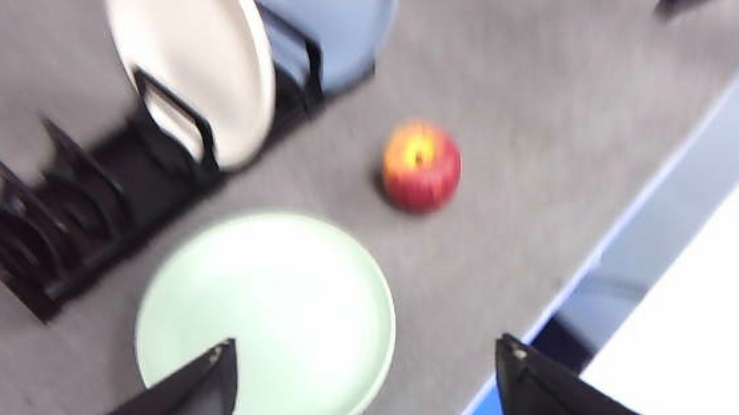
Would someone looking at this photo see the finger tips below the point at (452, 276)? yes
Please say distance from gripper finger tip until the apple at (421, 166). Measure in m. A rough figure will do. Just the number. 0.41
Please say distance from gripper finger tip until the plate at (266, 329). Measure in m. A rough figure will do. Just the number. 0.38
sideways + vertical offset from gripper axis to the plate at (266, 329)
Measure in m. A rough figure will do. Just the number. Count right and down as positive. [-0.08, 0.18]
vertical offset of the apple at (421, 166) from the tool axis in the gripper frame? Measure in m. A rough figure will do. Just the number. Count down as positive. 0.06
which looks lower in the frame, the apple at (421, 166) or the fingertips the fingertips
